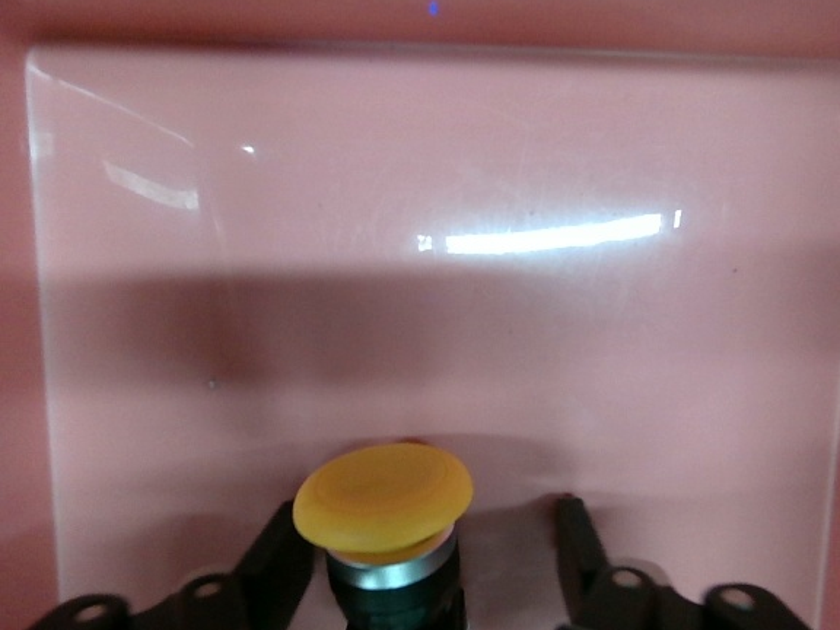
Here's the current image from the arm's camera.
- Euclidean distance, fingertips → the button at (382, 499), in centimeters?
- 4.4cm
